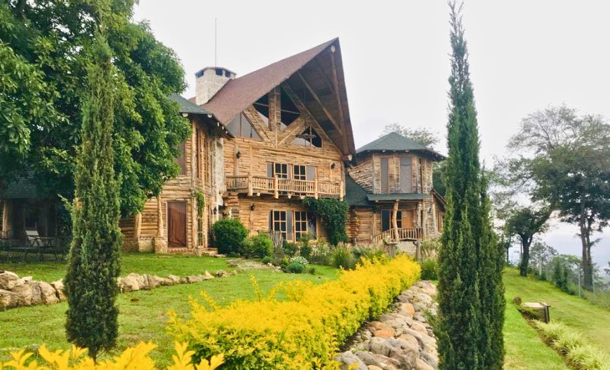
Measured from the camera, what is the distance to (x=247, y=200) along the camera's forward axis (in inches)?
1025

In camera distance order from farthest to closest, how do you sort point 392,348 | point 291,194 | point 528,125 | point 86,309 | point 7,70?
point 528,125, point 291,194, point 7,70, point 392,348, point 86,309

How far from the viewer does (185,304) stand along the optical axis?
952 cm

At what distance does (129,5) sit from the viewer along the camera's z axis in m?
14.1

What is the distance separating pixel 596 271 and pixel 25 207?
115 ft

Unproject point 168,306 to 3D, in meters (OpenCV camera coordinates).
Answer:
(-2.81, 2.49, 9.33)

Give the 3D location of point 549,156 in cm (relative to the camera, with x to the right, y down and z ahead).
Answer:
(1715, -201, 3184)

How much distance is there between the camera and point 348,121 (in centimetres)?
2920

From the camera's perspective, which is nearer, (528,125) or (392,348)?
(392,348)

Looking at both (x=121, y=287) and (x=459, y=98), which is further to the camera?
(x=121, y=287)

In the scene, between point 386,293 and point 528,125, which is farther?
point 528,125

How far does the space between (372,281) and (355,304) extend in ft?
4.35

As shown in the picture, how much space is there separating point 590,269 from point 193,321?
99.1 ft

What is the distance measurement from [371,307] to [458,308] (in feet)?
10.0

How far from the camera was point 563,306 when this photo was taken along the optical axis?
18656 mm

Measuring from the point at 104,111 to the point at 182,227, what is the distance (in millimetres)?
15251

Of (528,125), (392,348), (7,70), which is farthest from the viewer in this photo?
(528,125)

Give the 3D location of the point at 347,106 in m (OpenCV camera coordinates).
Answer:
(2.68, -4.99, 28.81)

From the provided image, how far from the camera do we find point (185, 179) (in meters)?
21.2

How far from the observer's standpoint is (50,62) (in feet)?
38.6

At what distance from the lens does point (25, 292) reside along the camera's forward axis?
884 cm

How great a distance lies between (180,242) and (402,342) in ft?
50.7

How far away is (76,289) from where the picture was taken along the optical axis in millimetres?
6121
